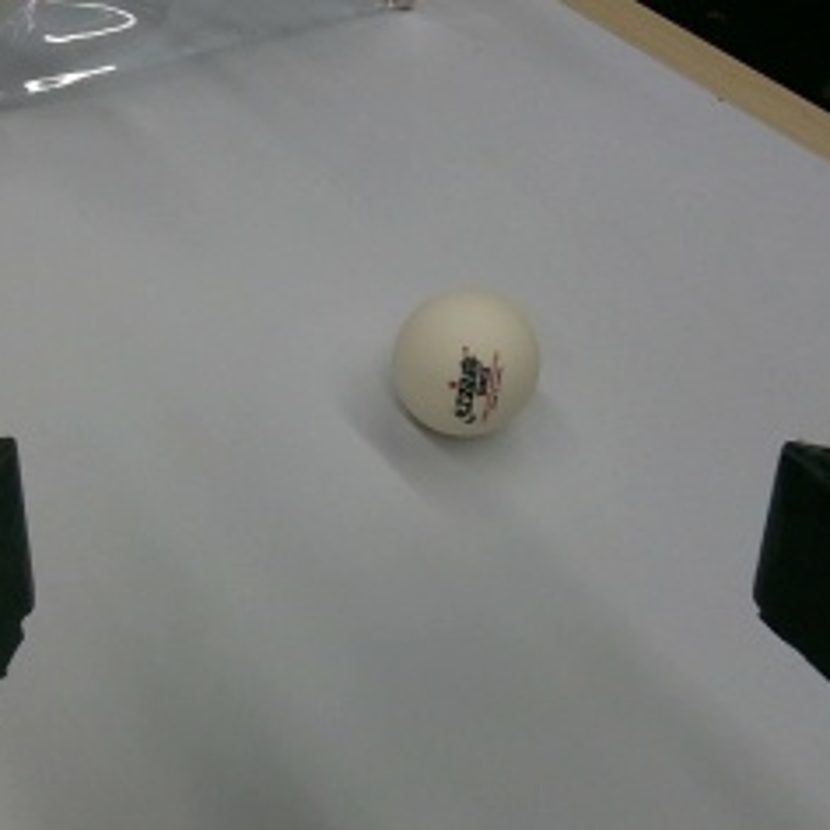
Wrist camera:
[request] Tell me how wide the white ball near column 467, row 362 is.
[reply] Close to 3.7 cm.
